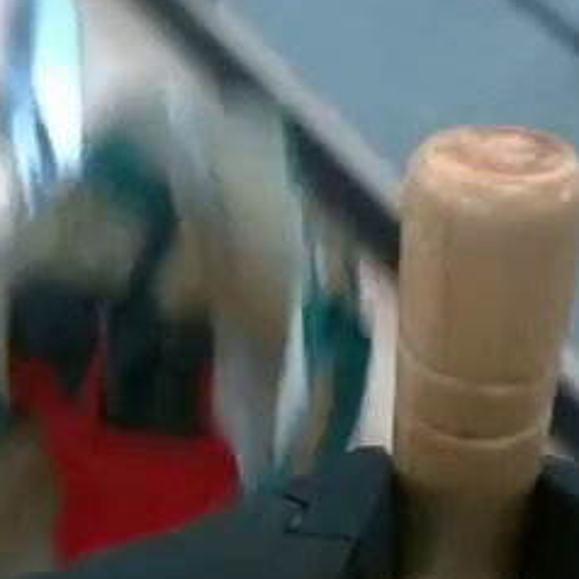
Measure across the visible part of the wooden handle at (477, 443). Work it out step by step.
True size ≈ 1.8 cm
Edges: (394, 441), (547, 446)
Size in the image = √((547 − 394)² + (446 − 441)²) = 153 px
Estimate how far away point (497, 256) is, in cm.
7.7
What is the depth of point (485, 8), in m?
1.992
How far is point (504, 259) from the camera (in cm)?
7.7
